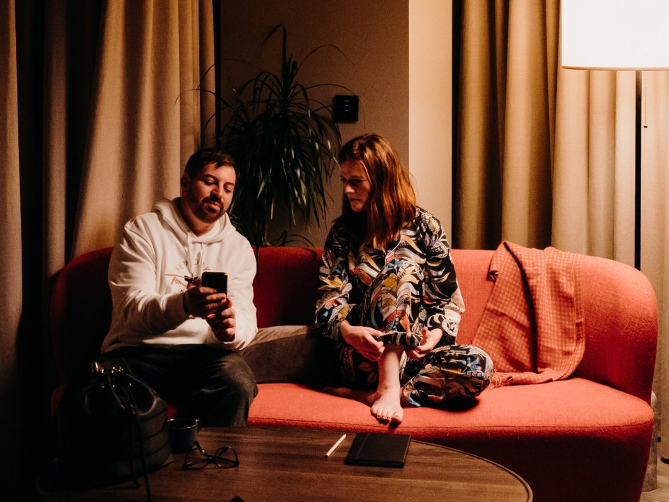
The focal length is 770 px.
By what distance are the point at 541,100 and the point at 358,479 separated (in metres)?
2.20

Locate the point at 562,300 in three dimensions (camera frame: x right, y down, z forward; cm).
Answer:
(69, 15, 237)

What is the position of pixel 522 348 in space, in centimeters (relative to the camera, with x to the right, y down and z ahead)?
(58, 30, 239)

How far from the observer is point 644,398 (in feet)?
7.07

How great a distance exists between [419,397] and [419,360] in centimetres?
13

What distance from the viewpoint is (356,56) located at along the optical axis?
10.0 ft

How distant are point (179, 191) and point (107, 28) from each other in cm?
62

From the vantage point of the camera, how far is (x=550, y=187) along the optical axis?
3.16 metres

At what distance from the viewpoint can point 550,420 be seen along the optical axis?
192 cm

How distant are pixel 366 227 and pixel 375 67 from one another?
90 cm

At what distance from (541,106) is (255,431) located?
2.05 meters

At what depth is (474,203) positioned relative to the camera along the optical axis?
10.6 ft

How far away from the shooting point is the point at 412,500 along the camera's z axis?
4.08 feet

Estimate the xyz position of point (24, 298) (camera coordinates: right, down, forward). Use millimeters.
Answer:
(-1026, 158, 2528)

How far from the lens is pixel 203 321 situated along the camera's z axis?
2.25 meters

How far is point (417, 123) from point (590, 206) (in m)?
0.74

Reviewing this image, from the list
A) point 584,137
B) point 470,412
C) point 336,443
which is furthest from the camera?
point 584,137

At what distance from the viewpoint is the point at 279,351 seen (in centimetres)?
236

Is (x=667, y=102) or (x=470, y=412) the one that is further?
(x=667, y=102)

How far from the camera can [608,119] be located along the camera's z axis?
9.59ft

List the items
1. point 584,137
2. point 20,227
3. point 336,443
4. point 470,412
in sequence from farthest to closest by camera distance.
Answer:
point 584,137 > point 20,227 > point 470,412 > point 336,443

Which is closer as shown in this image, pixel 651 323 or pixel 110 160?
pixel 651 323

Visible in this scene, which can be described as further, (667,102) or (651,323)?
(667,102)
